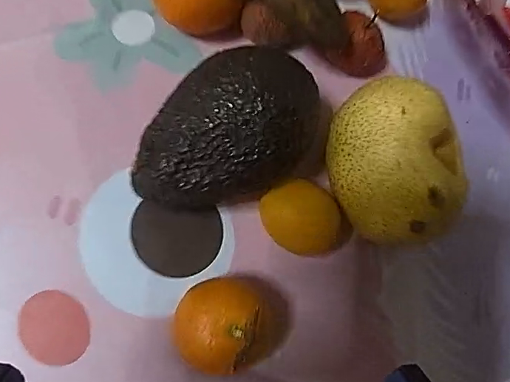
Any idea how wide the dark avocado at (237, 124) is in mm?
Approx. 54 mm

What's the end-to-end length of the dark avocado at (237, 124) in mm?
Approx. 76 mm

what is distance of the yellow pear at (393, 148) to the camera
Answer in mm.
Approx. 158 mm

